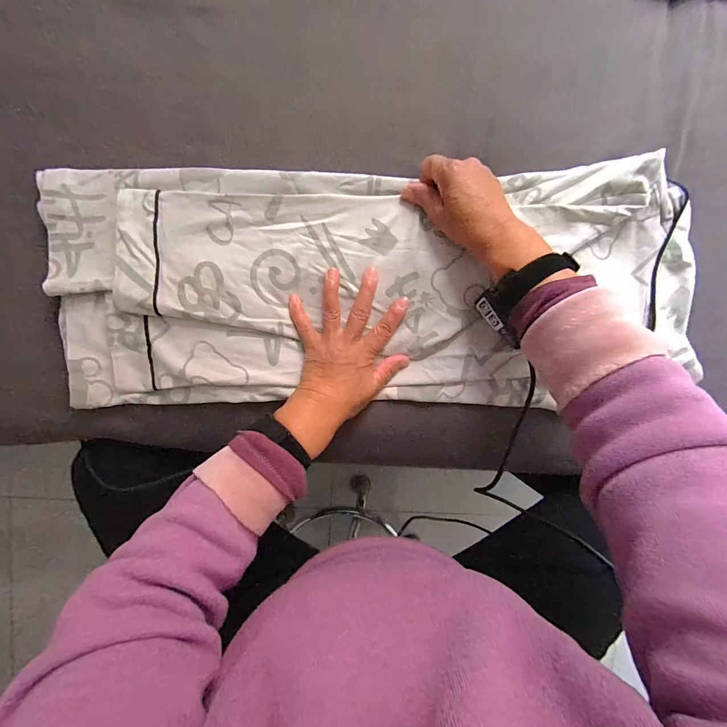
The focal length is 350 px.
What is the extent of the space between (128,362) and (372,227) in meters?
0.30

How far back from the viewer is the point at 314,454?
341mm

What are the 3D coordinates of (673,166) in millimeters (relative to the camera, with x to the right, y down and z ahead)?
(341, -216, 385)

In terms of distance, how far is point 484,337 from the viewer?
1.316 ft

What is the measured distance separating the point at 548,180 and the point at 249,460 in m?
0.42

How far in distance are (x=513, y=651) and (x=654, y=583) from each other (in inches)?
3.62

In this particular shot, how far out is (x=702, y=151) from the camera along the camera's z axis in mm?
379

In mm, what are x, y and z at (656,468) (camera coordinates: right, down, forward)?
(178, 64, 213)

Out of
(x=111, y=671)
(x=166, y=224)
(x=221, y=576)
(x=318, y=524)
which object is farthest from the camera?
(x=318, y=524)

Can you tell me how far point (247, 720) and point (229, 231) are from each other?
388 millimetres

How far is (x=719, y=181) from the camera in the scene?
0.38m

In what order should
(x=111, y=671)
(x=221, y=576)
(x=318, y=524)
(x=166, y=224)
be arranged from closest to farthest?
(x=111, y=671)
(x=221, y=576)
(x=166, y=224)
(x=318, y=524)

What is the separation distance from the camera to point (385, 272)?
38.7cm

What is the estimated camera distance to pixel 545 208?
37.5 centimetres

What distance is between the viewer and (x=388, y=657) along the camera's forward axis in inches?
8.45

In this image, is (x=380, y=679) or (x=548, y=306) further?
(x=548, y=306)

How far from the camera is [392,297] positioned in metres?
0.39

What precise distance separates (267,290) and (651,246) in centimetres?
42.0

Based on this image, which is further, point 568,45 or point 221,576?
point 568,45

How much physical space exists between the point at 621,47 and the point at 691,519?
47.5 cm

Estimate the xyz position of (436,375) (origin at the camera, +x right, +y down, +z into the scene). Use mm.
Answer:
(83, 13, 401)

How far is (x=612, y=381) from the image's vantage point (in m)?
0.25

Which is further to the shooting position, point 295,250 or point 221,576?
point 295,250
